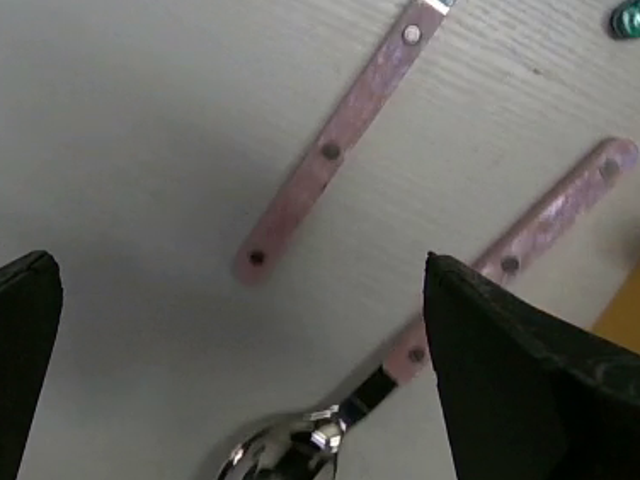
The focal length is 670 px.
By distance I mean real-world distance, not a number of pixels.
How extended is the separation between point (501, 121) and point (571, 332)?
150 mm

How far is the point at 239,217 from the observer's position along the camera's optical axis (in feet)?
0.792

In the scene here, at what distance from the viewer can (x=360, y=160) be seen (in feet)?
0.782

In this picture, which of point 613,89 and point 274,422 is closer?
point 613,89

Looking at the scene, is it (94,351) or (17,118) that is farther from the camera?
(94,351)

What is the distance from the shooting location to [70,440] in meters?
0.263

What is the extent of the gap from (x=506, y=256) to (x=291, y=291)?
78 millimetres

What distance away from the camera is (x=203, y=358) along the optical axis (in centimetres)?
25.5

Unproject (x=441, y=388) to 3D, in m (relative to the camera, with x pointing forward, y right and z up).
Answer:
(0.138, 0.024, -0.030)

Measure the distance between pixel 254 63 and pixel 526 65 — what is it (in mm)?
94

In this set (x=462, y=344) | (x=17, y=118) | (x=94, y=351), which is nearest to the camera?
(x=462, y=344)

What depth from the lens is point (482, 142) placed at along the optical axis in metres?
0.238

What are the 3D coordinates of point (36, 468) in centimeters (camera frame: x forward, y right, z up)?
(26.6, -11.4, -9.2)

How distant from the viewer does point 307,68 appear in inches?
9.03

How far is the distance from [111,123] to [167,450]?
5.10 inches

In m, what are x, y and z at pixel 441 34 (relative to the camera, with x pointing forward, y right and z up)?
(0.228, 0.042, 0.070)

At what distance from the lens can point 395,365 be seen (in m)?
0.250

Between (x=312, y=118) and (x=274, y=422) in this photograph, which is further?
(x=274, y=422)

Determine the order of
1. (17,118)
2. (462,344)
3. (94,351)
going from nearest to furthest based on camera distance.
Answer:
(462,344) < (17,118) < (94,351)

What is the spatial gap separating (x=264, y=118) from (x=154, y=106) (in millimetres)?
39

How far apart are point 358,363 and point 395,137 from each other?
0.086m

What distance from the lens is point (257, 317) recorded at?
0.252m

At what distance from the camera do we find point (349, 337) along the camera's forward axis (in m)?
0.255
